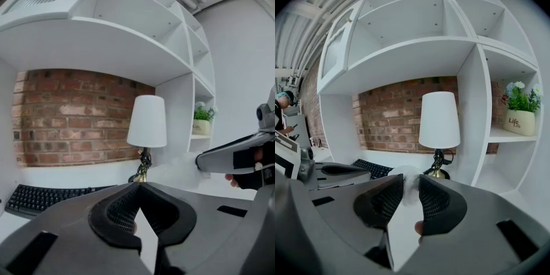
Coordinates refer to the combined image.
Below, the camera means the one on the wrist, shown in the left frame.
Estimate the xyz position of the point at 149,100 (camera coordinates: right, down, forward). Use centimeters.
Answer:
(4.0, -12.0, 27.4)

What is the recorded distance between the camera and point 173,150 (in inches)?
14.16

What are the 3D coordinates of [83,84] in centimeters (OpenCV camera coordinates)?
(-25.5, -25.2, 34.9)

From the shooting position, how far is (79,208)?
4.5 cm

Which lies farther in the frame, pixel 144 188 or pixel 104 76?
pixel 104 76

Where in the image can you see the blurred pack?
[181, 162]

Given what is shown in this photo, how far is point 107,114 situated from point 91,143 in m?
0.165

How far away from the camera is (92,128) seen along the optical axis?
409 mm

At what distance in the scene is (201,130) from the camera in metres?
0.395

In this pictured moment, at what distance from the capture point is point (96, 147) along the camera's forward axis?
435 millimetres

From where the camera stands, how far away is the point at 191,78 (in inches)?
10.53

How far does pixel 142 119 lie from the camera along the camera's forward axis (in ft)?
0.918

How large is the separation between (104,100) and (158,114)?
0.290 meters

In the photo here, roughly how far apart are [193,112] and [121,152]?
41.0cm

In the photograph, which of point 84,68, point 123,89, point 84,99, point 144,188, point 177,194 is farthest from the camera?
point 123,89

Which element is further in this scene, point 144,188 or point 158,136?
point 158,136

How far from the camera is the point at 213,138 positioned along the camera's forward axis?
425 millimetres

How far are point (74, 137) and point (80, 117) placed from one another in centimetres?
10.0
